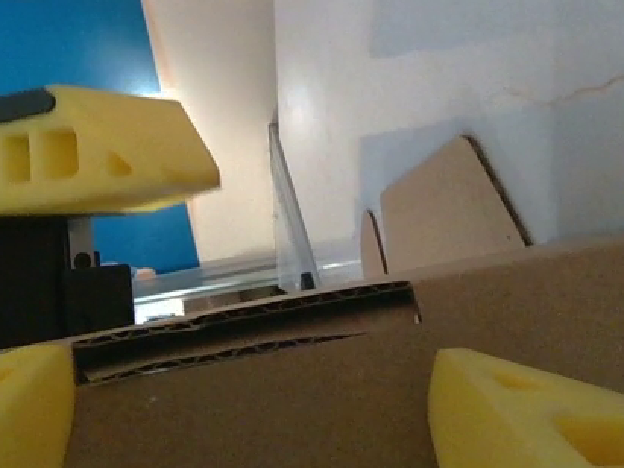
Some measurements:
[INFO] end effector aim correction toward the cardboard at pixel (x=264, y=409): right 2 millimeters / down 8 millimeters
